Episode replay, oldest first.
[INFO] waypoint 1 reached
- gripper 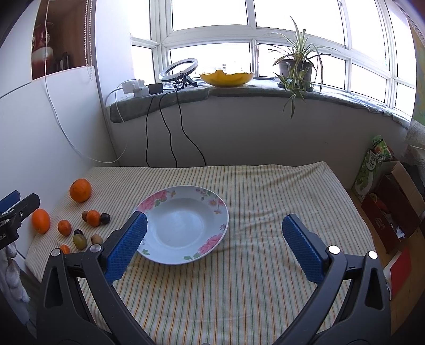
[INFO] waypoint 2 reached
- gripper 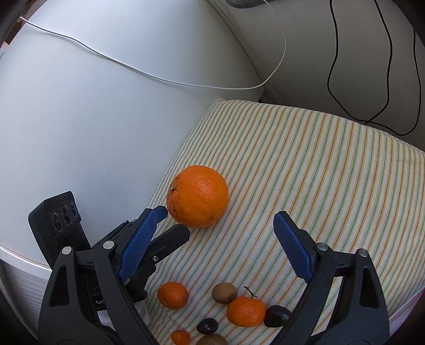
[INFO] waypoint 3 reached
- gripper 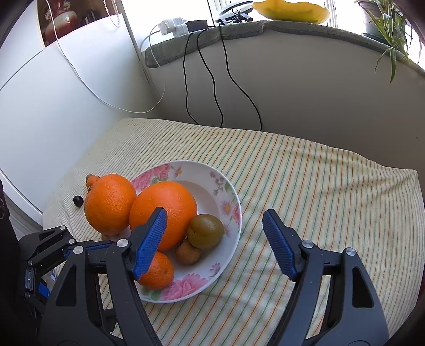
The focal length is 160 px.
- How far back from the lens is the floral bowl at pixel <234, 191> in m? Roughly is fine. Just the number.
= 0.17
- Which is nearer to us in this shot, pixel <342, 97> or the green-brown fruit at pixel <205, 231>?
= green-brown fruit at pixel <205, 231>
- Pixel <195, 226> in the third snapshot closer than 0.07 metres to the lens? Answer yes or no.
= No
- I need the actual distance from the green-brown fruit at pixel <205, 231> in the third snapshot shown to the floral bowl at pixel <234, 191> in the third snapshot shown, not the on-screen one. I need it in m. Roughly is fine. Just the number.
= 0.05
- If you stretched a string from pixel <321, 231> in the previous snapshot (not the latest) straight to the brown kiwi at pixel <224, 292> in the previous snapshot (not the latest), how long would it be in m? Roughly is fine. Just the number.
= 0.10
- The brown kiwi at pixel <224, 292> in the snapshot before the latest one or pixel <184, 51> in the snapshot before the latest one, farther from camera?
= pixel <184, 51> in the snapshot before the latest one
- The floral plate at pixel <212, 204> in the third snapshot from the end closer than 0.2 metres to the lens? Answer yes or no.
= No
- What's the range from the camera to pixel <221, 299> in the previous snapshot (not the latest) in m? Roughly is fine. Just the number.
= 0.12
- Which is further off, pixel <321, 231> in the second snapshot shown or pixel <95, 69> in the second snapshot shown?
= pixel <95, 69> in the second snapshot shown
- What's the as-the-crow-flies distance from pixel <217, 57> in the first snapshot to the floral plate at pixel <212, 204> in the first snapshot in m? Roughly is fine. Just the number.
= 1.19
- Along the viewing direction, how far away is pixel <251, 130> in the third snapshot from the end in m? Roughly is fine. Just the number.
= 0.54
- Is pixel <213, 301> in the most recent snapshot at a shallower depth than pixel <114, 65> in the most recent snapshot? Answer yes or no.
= Yes
